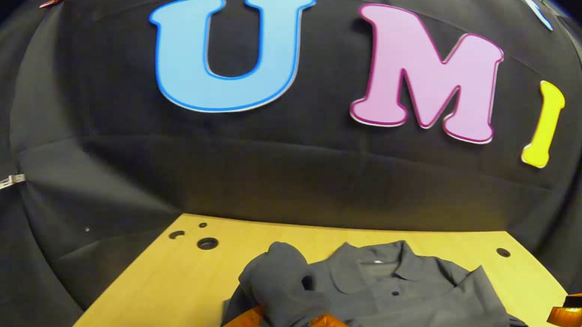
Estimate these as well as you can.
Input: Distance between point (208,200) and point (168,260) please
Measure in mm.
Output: That's roughly 211 mm.
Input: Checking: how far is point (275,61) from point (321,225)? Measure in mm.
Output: Around 447 mm, point to point.
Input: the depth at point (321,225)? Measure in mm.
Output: About 592 mm.
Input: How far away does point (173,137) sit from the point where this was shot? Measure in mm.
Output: Estimated at 494 mm.
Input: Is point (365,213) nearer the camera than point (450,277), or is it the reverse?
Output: point (450,277)
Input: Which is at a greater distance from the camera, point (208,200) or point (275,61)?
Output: point (208,200)
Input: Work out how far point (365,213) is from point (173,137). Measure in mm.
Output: Roughly 497 mm in a straight line.
